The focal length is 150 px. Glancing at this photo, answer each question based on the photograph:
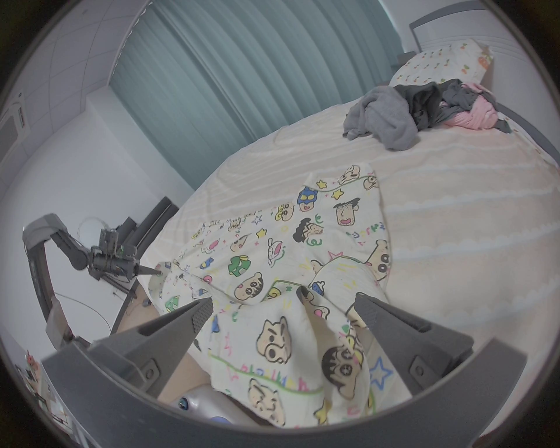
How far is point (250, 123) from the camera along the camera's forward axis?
55.87 inches

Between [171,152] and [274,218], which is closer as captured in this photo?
[274,218]

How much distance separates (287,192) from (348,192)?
0.509 ft

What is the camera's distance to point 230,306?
0.184 m

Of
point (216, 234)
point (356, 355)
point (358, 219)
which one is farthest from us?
point (216, 234)

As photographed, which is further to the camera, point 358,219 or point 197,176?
point 197,176

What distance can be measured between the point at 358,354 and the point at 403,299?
80mm

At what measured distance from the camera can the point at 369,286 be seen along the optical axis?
122mm

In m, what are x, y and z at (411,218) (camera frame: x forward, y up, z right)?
(0.164, 0.008, 0.177)

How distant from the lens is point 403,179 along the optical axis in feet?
0.675

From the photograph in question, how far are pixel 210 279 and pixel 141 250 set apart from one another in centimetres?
231.2

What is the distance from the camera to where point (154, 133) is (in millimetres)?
1641

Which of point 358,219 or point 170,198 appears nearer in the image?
point 358,219

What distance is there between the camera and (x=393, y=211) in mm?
185

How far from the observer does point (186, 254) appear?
0.416m

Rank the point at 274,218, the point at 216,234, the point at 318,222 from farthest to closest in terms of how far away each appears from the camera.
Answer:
1. the point at 216,234
2. the point at 274,218
3. the point at 318,222

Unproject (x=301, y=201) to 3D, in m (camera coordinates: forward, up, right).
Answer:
(0.284, 0.043, 0.041)

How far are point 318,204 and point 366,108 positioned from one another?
0.328 m

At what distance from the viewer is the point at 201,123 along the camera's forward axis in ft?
4.879

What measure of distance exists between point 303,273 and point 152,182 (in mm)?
2766

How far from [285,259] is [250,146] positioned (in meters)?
1.335

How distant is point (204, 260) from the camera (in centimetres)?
33.8

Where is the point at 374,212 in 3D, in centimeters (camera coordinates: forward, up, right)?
(18.2, 1.5, 12.6)
